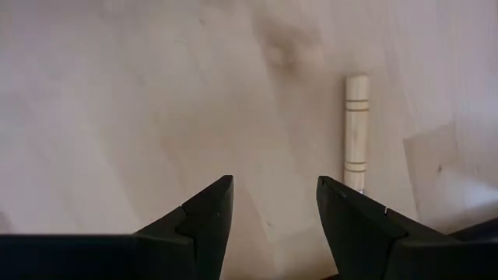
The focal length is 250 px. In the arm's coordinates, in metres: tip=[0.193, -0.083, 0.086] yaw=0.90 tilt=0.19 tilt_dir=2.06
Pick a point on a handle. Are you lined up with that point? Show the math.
Handle: pixel (356, 127)
Where the gripper would land: (254, 144)
Error right in the picture ≈ 0.083 m
Error up in the picture ≈ 0.014 m
Picture right, in the arm's axes = (cos(yaw), sin(yaw)) = (cos(0.90), sin(0.90)) = (0.622, 0.783)
Picture up, in the arm's axes = (-sin(yaw), cos(yaw)) = (-0.783, 0.622)
Move = error right × picture right + error up × picture up = 0.083 × (0.622, 0.783) + 0.014 × (-0.783, 0.622) = (0.041, 0.074) m
Target = tip + move = (0.193, -0.083) + (0.041, 0.074) = (0.234, -0.009) m
Distance to move = √(0.041² + 0.074²) = 0.085 m
Lined up (within 0.02 m)? 0.085 ≥ 0.02, so no
